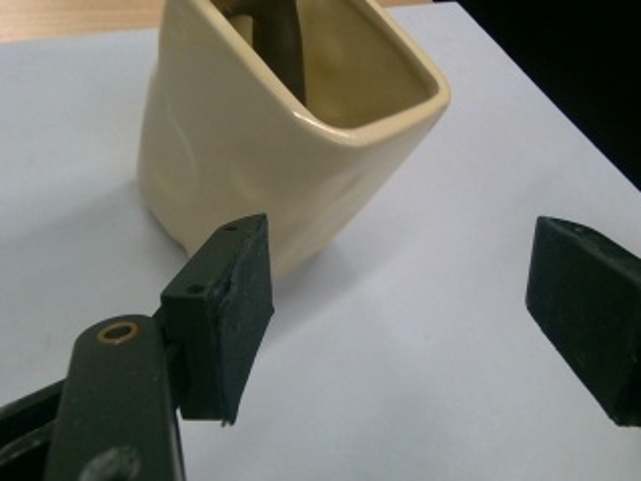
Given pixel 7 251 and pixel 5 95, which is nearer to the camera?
pixel 7 251

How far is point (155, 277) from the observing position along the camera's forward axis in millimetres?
197

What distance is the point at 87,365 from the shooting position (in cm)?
6.4

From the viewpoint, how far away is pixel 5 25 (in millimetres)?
256

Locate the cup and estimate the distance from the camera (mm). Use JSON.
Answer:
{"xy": [275, 151], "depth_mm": 130}

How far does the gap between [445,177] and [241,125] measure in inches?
9.16

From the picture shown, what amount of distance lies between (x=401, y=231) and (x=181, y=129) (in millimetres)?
164

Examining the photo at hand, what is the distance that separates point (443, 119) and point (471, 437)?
0.861 ft

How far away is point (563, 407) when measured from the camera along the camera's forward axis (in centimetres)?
25.7

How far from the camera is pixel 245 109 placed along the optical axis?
12.9 cm

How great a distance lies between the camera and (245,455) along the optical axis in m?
0.174

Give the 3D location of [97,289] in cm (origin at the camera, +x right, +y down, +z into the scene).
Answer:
(-9.0, 2.0, 18.5)

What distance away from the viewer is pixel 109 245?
0.196 metres

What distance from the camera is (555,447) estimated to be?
0.782ft

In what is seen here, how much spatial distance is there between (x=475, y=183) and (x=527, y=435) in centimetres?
19.2

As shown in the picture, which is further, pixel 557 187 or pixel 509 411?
pixel 557 187

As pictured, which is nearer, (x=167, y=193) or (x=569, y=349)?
(x=569, y=349)

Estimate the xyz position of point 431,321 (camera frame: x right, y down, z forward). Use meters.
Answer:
(0.065, 0.047, 0.250)
